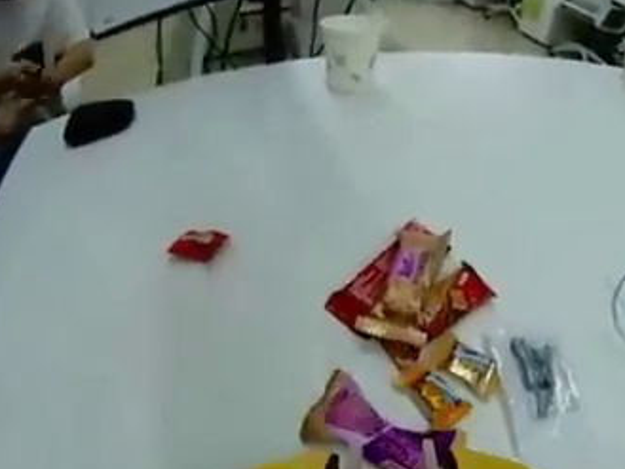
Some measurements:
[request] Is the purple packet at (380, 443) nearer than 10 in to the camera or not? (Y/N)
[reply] Y.
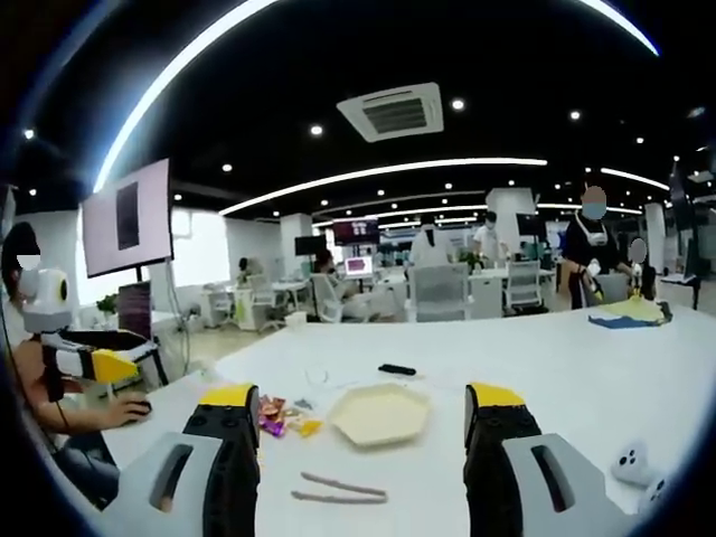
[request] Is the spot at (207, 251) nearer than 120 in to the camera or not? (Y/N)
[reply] N.
